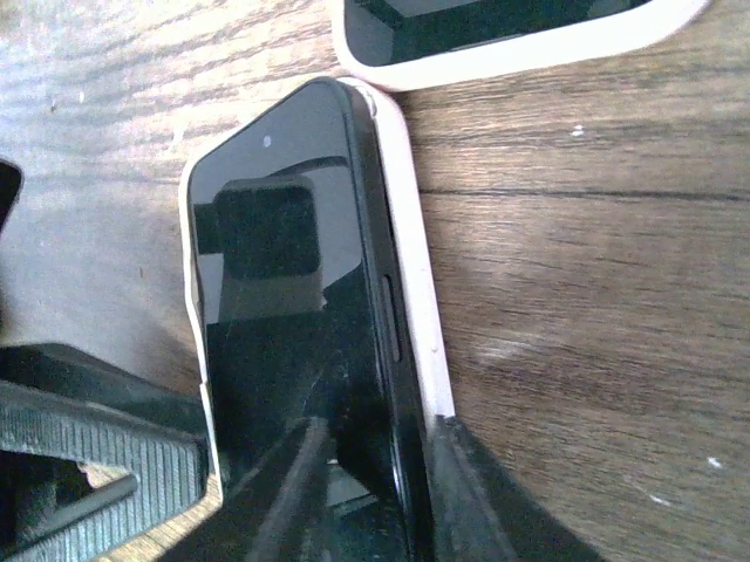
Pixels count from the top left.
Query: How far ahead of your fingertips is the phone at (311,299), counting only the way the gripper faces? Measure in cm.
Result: 1.9cm ahead.
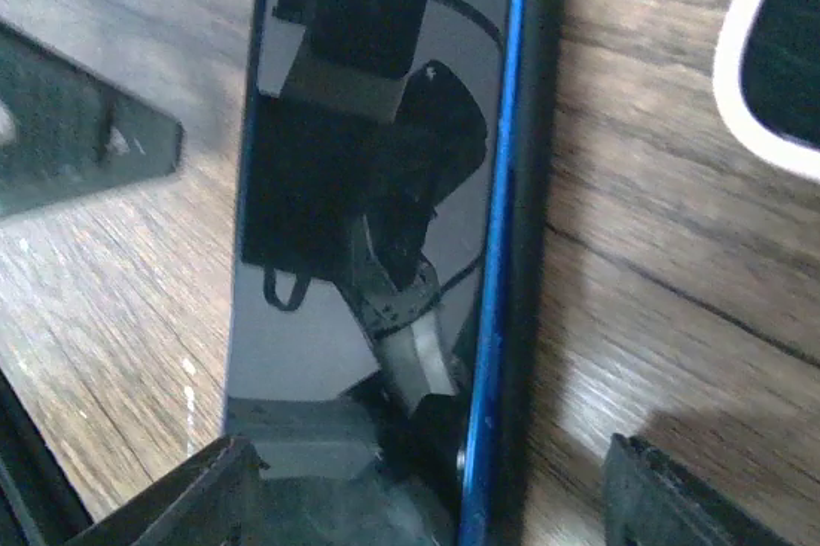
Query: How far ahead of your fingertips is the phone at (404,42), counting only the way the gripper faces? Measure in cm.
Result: 4.3cm ahead.
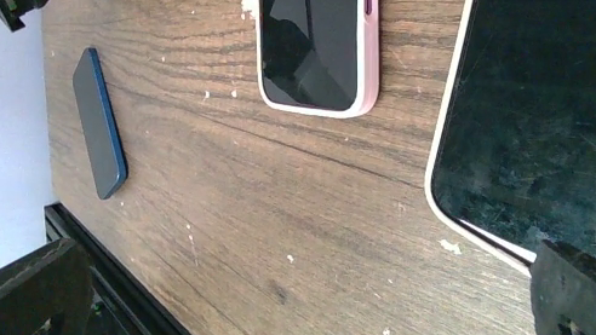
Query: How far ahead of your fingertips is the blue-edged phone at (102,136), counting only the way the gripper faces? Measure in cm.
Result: 33.0cm ahead.
